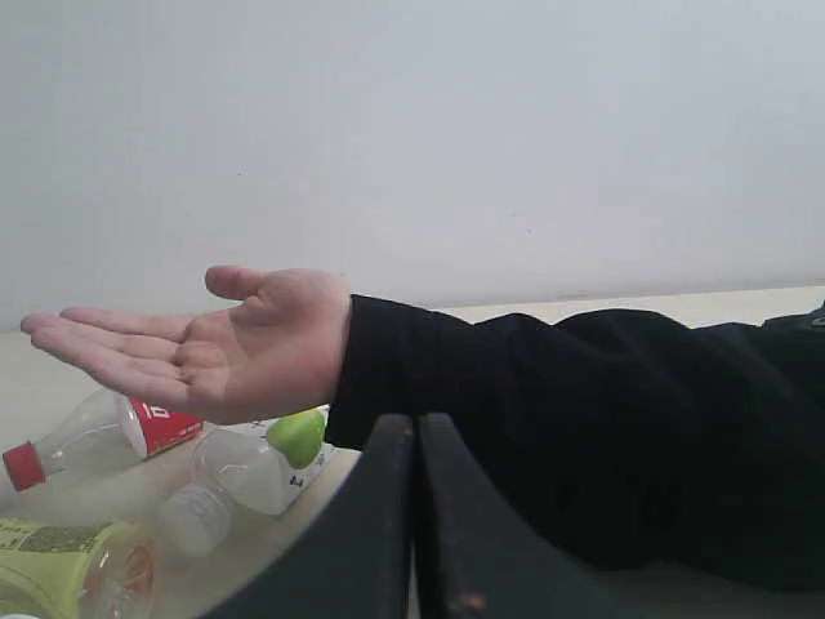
Would pushing the red cap near (21, 461) toward the gripper mean moving it rightward in the camera's view?
Answer: yes
To drag a selection box from the center of the palm near (255, 360) to the center of the red cap near (21, 461) in top-origin pixel coordinates, would the y displacement be negative or positive?
Answer: positive
Suppose a person claims the palm near (255, 360) is farther from the lens than the red label near (168, 428). Is that person right or wrong?
Answer: wrong
Would a person facing the camera see the red cap near (21, 461) to the left of the palm near (255, 360)?
Answer: no
Cutting away the image from the top down, is the red cap near (21, 461) gone before the palm near (255, 360)?
Answer: no
If the photo were rotated a quarter turn counterclockwise, would the palm near (255, 360) end up nearer the bottom or top?
Answer: bottom
